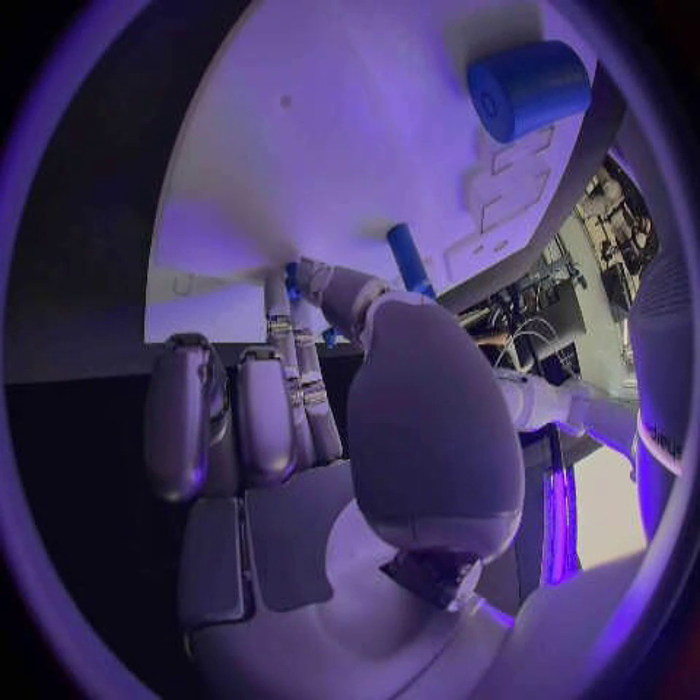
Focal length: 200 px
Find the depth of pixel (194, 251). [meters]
0.083 m.
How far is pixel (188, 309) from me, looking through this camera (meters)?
Pixel (188, 309) sits about 0.126 m away.
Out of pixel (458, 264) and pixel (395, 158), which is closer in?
Pixel (395, 158) is closer to the camera.
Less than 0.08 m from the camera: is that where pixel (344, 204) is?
no
